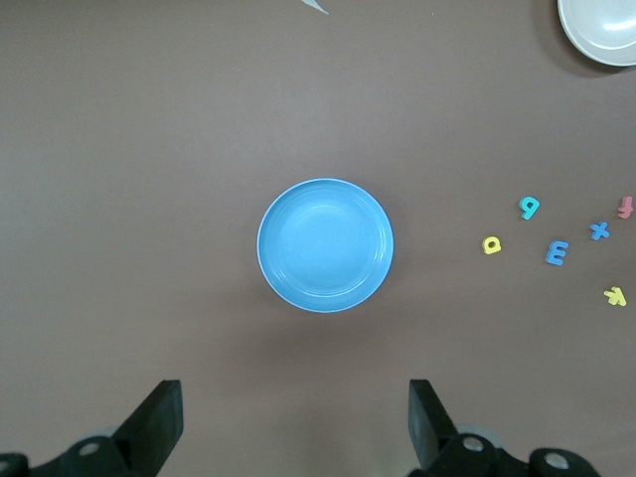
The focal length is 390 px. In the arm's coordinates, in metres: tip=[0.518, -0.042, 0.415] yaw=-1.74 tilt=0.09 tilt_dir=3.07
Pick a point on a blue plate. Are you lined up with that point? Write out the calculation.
Blue plate: pixel (325, 236)
Going straight down, the gripper lands at: (311, 235)
Offset right in the picture ≈ 0.021 m
Offset up in the picture ≈ -0.002 m
Picture right, in the arm's axes = (cos(yaw), sin(yaw)) = (cos(-1.74), sin(-1.74)) = (-0.168, -0.986)
Picture up, in the arm's axes = (-sin(yaw), cos(yaw)) = (0.986, -0.168)
Move = offset right × picture right + offset up × picture up = 0.021 × (-0.168, -0.986) + (-0.002) × (0.986, -0.168) = (-0.006, -0.020) m
Goal = tip + move = (0.518, -0.042) + (-0.006, -0.020) = (0.512, -0.062) m
Distance to move = √((-0.006)² + (-0.020)²) = 0.021 m
Lined up (within 0.02 m)? 0.021 ≥ 0.02, so no
